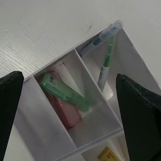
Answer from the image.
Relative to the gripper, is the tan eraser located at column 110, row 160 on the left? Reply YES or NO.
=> NO
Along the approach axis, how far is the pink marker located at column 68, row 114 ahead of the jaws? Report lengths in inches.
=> 1.1in or so.
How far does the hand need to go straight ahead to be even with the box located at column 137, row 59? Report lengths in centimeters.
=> Approximately 3.7cm.
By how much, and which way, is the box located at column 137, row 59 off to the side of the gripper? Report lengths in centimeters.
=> Best guess: 6.6cm right.
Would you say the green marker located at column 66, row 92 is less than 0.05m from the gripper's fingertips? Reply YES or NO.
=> NO
